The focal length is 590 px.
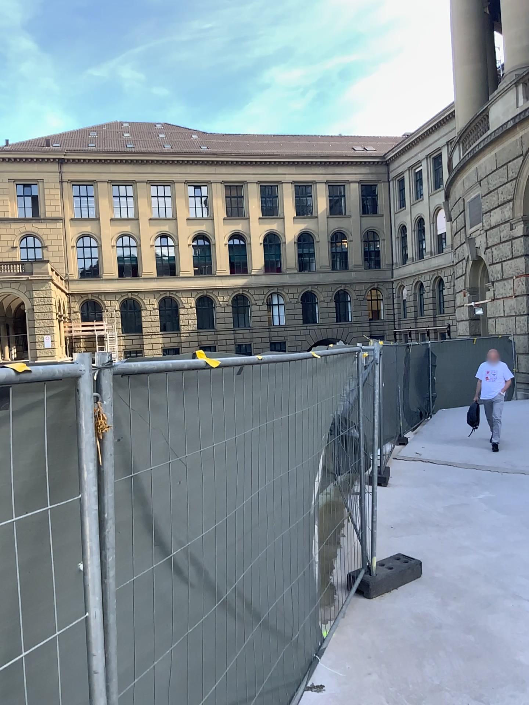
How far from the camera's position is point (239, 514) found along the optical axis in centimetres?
304

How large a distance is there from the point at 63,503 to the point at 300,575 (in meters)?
2.47

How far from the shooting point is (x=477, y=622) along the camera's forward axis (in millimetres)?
4043

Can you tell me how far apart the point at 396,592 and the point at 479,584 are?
663 mm

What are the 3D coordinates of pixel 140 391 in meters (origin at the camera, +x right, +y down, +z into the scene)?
(-0.38, 0.14, 1.82)

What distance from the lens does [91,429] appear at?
151 centimetres

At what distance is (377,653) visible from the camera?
3711 millimetres

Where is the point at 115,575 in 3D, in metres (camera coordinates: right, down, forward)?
(-0.49, 0.77, 1.95)

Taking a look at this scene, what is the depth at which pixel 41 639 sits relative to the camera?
1.71 meters

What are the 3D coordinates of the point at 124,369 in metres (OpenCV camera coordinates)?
(-0.40, 0.07, 1.67)

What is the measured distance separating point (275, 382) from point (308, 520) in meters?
1.52

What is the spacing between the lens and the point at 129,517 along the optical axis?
6.58ft

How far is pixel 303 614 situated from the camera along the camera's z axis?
3588 millimetres

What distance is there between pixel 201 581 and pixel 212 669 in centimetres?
54

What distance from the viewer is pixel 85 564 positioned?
147 centimetres

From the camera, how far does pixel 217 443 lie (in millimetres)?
2453

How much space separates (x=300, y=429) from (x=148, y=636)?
86.2 inches
